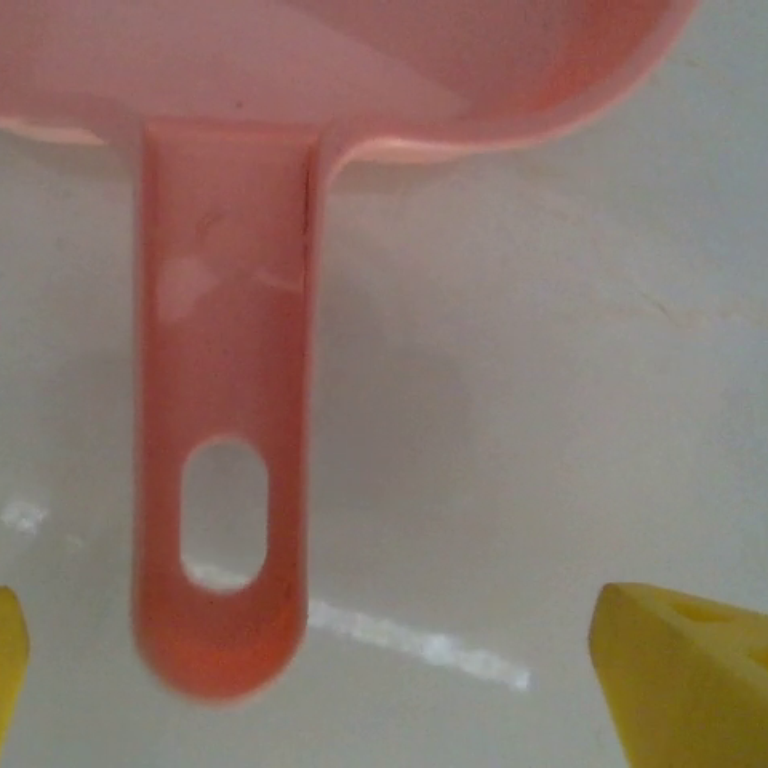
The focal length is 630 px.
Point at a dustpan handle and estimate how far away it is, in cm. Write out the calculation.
Location: (226, 196)
Opposite edges: (221, 696), (228, 127)
Apparent size = sqrt((228 - 221)^2 + (696 - 127)^2) = 569 px
True size ≈ 8.1 cm
Distance = focal length * true size / apparent size = 630 * 8.1 / 569 = 9.0 cm
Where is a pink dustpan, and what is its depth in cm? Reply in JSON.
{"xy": [240, 103], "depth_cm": 11.6}
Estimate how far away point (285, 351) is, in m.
0.095
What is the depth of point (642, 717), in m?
0.083
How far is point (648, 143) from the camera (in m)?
0.123
